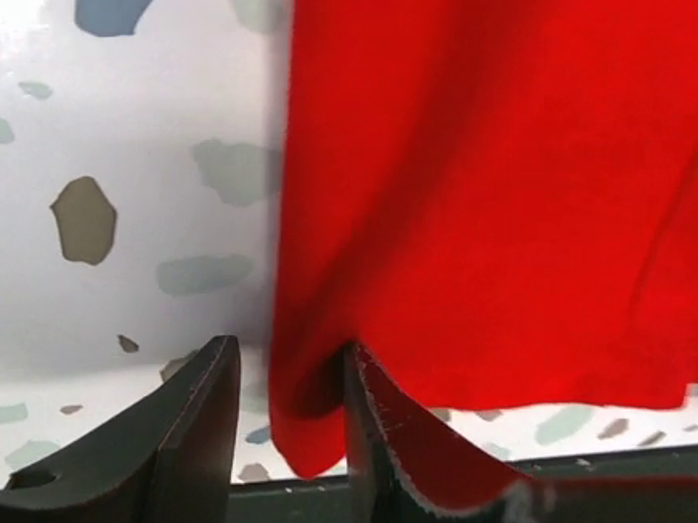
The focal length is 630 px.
* **finger-to-red cloth near column 557, row 146 gap:** 3.0 in
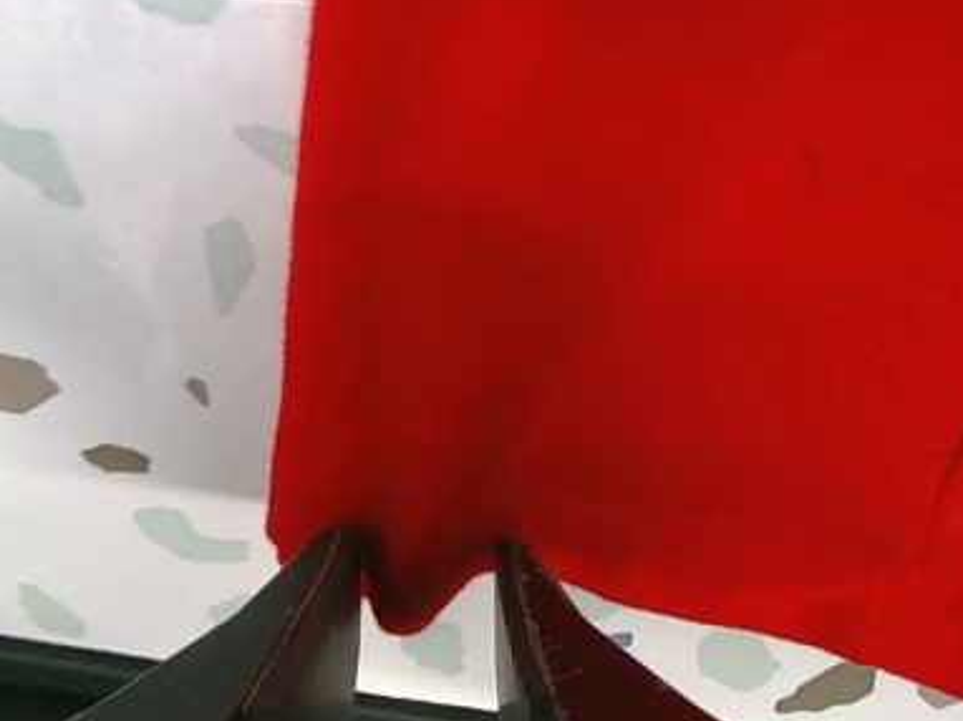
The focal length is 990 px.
* **finger-to-red cloth near column 782, row 218 gap:** 2.8 in
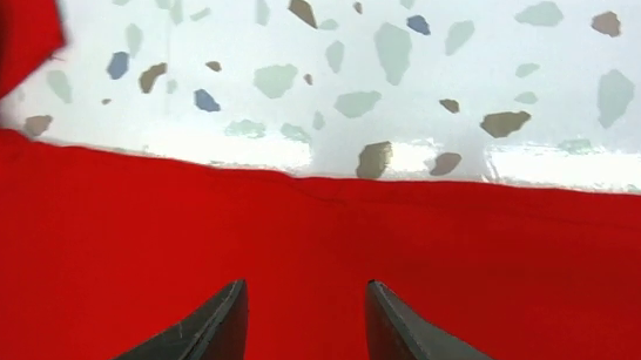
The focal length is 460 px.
* **finger-to-red cloth near column 66, row 253 gap:** 7.2 in
